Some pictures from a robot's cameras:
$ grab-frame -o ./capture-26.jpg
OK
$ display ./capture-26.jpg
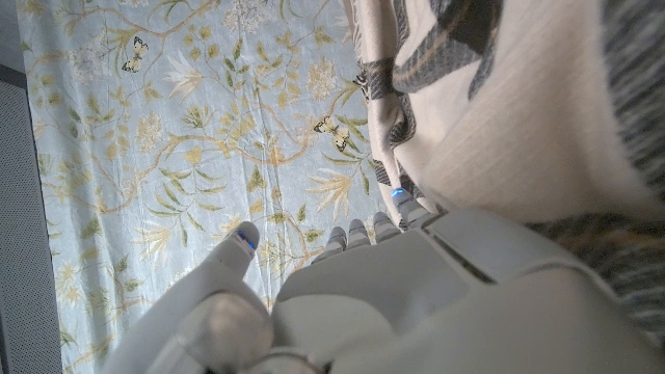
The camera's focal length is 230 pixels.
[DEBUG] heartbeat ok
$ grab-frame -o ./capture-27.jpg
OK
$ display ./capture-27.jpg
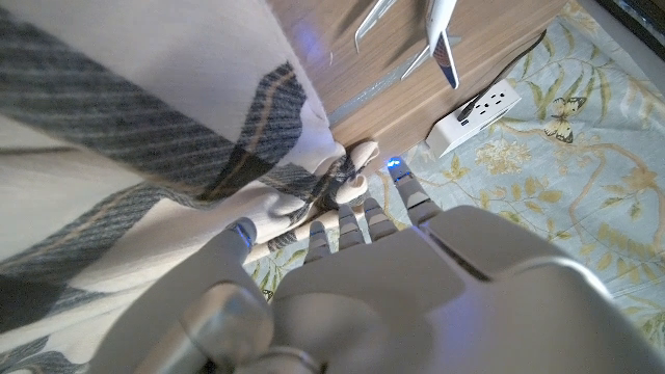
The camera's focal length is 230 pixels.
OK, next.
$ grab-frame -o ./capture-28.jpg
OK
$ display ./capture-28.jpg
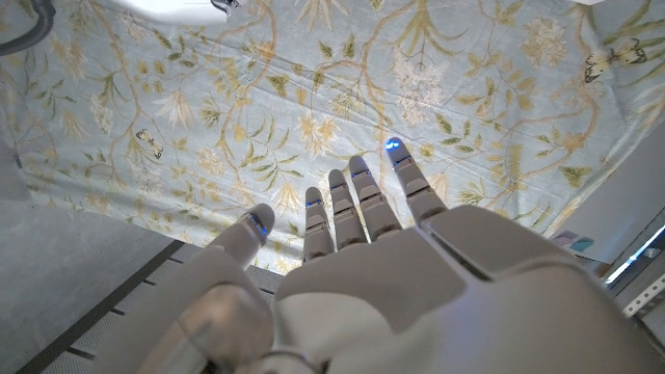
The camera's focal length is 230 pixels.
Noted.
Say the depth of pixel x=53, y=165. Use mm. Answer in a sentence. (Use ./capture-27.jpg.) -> The photo places pixel x=53, y=165 at a depth of 99 mm.
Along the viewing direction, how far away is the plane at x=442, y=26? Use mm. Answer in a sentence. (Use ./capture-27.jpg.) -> The distance from the camera to the plane at x=442, y=26 is 150 mm.
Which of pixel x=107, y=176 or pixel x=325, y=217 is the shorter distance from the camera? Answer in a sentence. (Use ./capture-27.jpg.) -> Pixel x=107, y=176 and pixel x=325, y=217 differ in depth, and the closer of them is pixel x=107, y=176.
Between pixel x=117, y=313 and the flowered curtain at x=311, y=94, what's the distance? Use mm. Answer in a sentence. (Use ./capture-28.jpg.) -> The real-world distance between pixel x=117, y=313 and the flowered curtain at x=311, y=94 is approximately 1542 mm.
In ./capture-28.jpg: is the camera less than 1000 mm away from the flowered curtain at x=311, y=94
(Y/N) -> Y
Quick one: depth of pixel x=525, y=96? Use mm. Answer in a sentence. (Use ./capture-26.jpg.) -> Pixel x=525, y=96 sits 74 mm from the camera.
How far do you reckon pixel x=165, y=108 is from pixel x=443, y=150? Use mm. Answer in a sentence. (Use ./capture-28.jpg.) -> The actual distance between pixel x=165, y=108 and pixel x=443, y=150 is close to 716 mm.
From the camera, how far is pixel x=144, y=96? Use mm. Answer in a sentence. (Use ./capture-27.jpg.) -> Pixel x=144, y=96 lies at roughly 92 mm from the camera.
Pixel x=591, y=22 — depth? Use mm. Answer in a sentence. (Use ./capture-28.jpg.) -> Pixel x=591, y=22 sits 422 mm from the camera.
